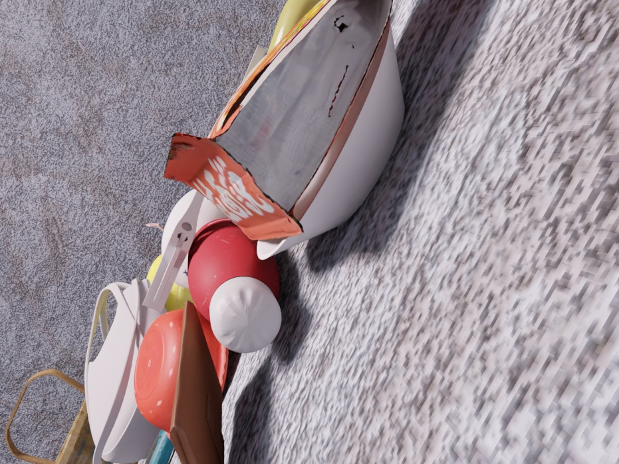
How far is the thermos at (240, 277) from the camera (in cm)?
47.5
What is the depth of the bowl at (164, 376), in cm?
54.6
